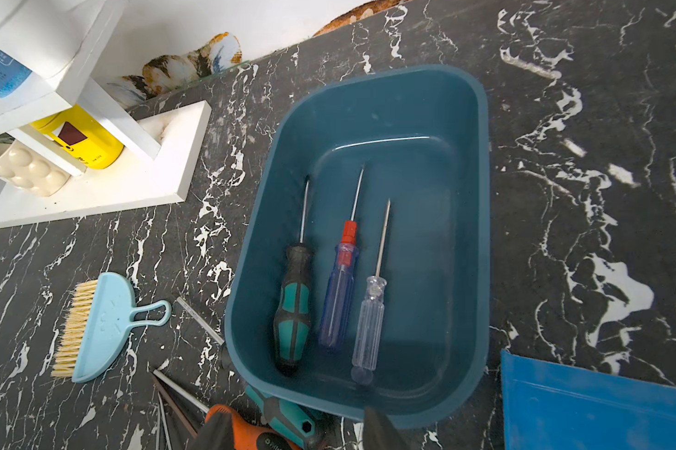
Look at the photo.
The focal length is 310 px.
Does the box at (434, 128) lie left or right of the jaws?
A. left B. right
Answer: B
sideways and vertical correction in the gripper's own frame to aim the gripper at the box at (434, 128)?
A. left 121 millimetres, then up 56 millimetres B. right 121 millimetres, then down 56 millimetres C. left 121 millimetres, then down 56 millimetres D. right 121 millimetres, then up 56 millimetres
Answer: D
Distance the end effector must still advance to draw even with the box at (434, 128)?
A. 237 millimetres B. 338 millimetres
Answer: A
